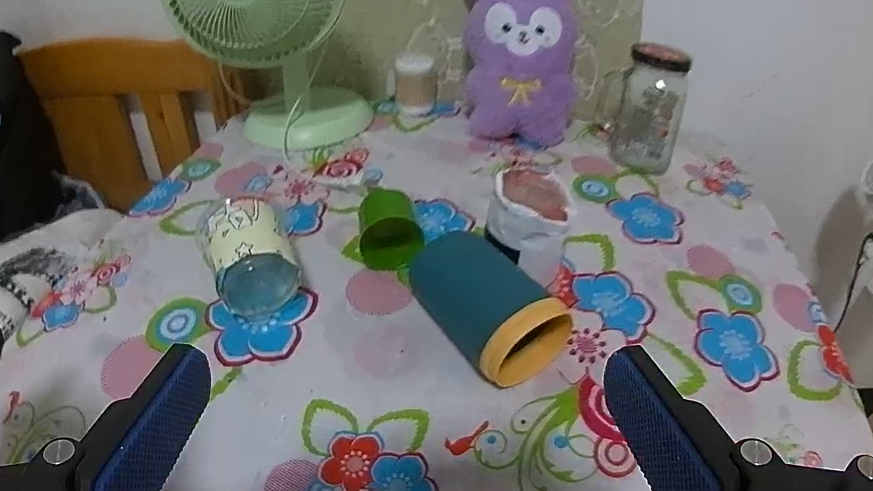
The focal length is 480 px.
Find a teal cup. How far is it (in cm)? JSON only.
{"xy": [488, 308], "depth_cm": 27.8}
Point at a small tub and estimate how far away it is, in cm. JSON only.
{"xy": [416, 83], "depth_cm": 62.4}
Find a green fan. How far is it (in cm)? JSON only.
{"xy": [269, 10], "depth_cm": 44.0}
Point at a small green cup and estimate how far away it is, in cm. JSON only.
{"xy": [387, 228], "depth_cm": 38.2}
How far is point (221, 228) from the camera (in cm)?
33.0
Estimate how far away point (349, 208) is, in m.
0.461
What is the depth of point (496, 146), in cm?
56.6
